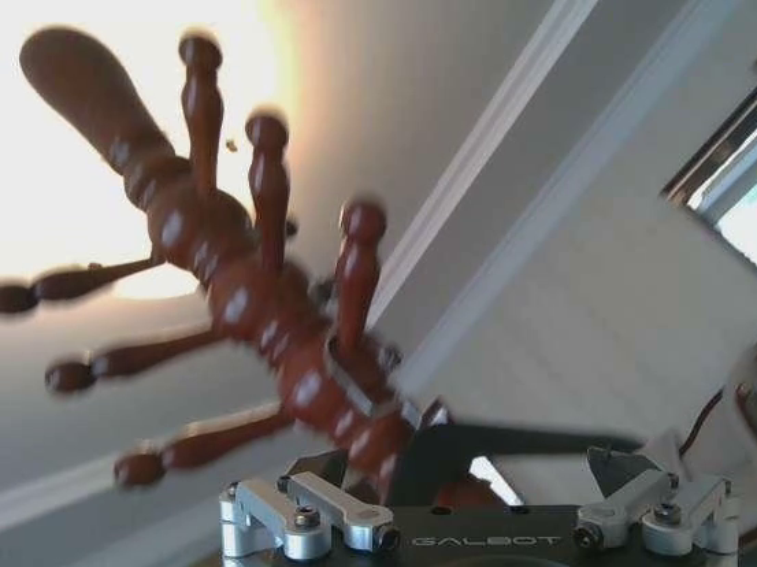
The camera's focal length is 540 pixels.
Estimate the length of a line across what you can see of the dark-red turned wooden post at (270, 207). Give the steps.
Real size ≈ 11.7 cm
Edge pixels: (266, 113), (274, 272)
Size in pixels = √((274 − 266)² + (272 − 113)²) = 159 px
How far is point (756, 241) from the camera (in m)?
2.58
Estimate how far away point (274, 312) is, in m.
0.41
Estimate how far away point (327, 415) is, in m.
0.39
